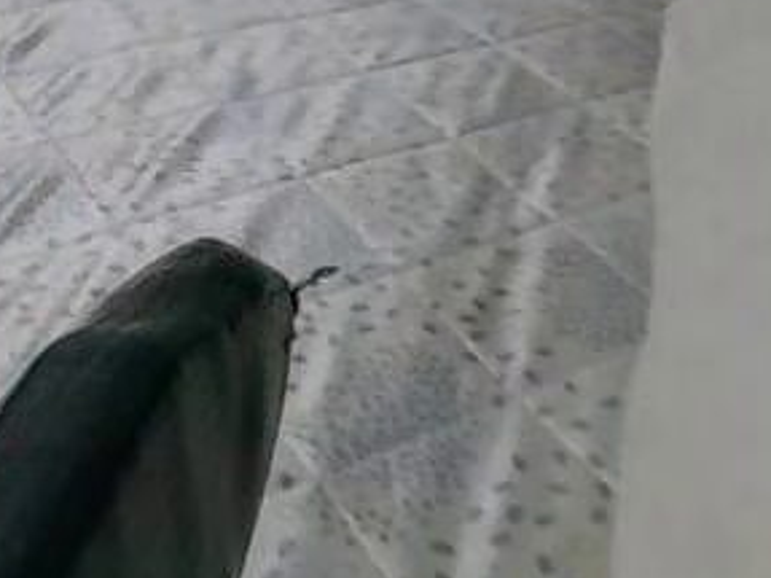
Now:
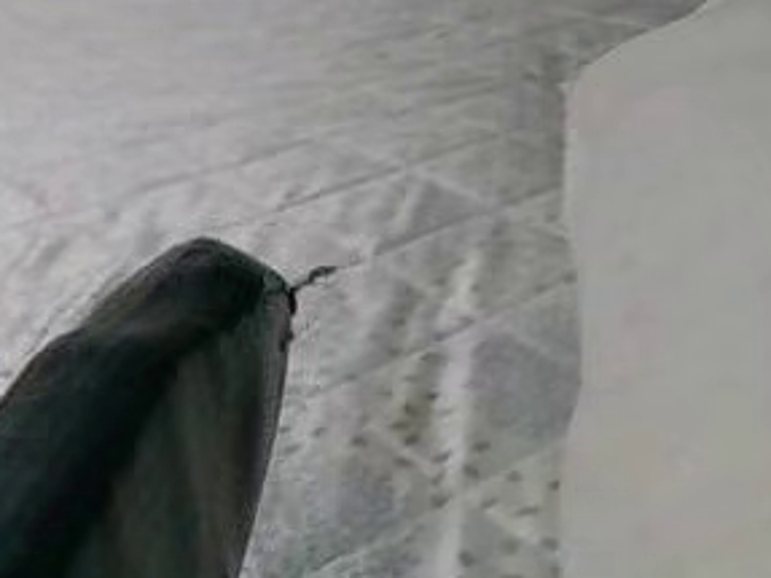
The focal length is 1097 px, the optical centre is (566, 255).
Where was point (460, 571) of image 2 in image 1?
[513, 473]
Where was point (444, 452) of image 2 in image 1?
[508, 353]
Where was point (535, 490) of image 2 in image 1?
[589, 404]
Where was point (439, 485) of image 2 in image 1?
[501, 385]
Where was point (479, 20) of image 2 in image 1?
out of view
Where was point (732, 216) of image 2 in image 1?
out of view
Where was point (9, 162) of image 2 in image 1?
out of view
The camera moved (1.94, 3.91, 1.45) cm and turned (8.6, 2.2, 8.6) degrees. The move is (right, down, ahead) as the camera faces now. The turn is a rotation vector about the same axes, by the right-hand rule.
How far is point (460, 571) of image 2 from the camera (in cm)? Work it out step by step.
Same point in image 1: (513, 473)
Lens distortion: small
Corrected for the turn = (513, 473) rotated by (-8.6, -2.2, -8.6) degrees = (515, 660)
Disparity in y = 660 − 571 = 89 px
Pixels from centre = 660 − 255 = 405 px
Depth = (focal length × move down − pixels from centre × move ahead) ÷ disparity = (1097 × 3.91 − 405 × 1.45) ÷ 89 = (4289.27 − 587.25) ÷ 89 = 3702.02 ÷ 89 = 41.6 cm
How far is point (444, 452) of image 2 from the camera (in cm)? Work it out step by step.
Same point in image 1: (508, 353)
Lens distortion: small
Corrected for the turn = (508, 353) rotated by (-8.6, -2.2, -8.6) degrees = (492, 533)
Disparity in y = 533 − 452 = 81 px
Pixels from centre = 533 − 255 = 278 px
Depth = (focal length × move down − pixels from centre × move ahead) ÷ disparity = (1097 × 3.91 − 278 × 1.45) ÷ 81 = (4289.27 − 403.1) ÷ 81 = 3886.17 ÷ 81 = 48.0 cm
